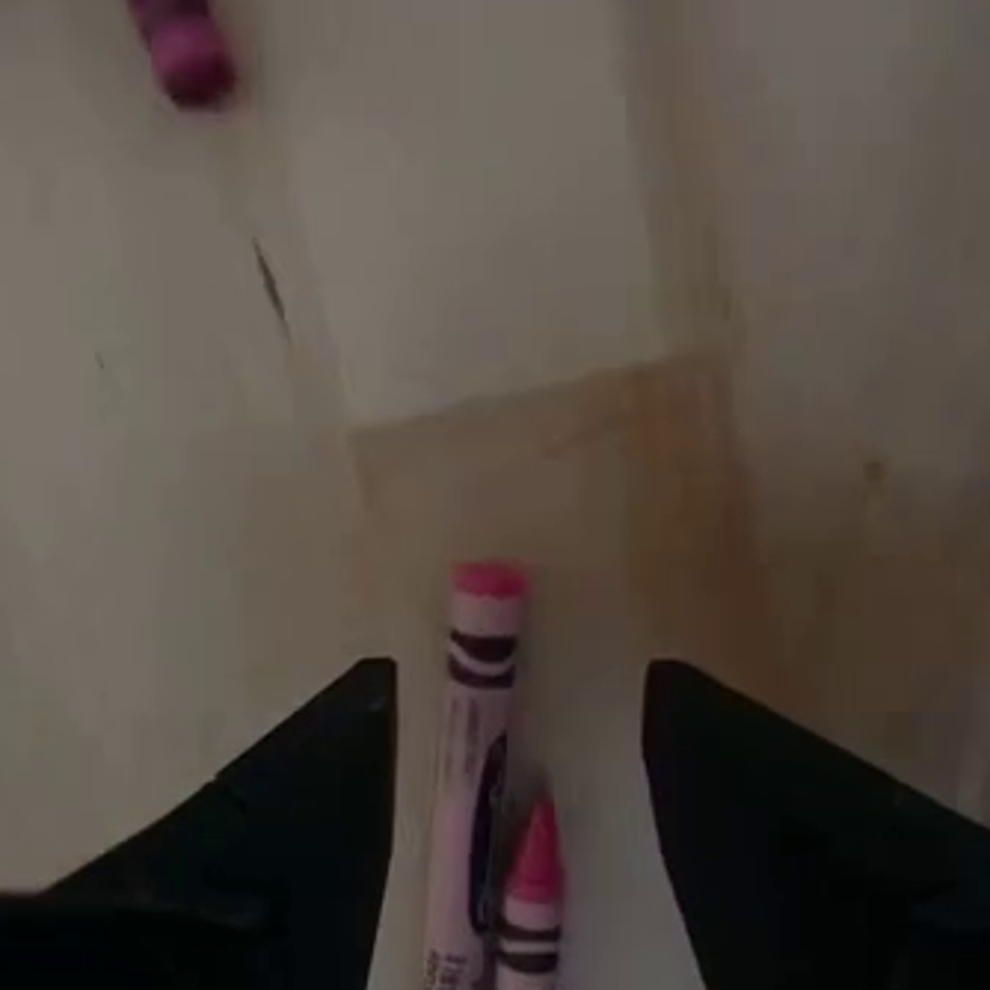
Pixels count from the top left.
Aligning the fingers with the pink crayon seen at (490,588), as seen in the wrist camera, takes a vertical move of 0.4 inches up.
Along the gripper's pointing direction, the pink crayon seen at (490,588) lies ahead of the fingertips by 0.4 inches.
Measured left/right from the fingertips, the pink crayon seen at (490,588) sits 0.2 inches to the left.
